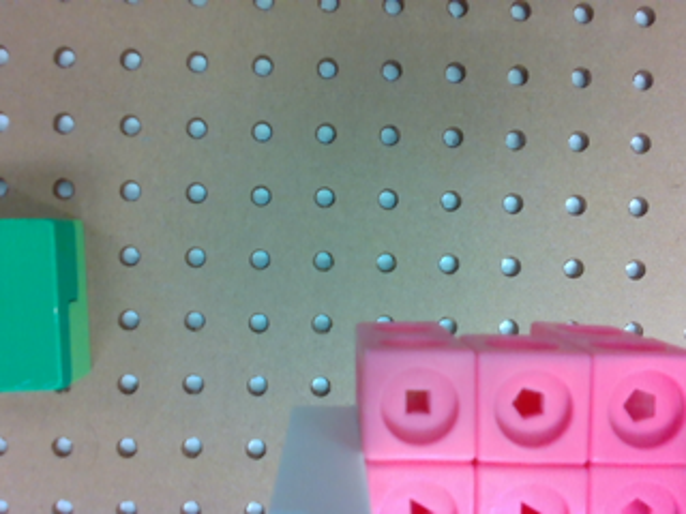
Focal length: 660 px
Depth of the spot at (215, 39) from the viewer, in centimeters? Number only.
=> 26
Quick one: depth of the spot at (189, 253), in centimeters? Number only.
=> 26
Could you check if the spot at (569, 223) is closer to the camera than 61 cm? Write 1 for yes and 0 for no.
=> 1
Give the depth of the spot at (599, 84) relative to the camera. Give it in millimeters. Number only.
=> 267
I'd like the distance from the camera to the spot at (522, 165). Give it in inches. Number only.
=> 10
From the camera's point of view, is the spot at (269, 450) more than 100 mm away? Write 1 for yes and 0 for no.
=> 1
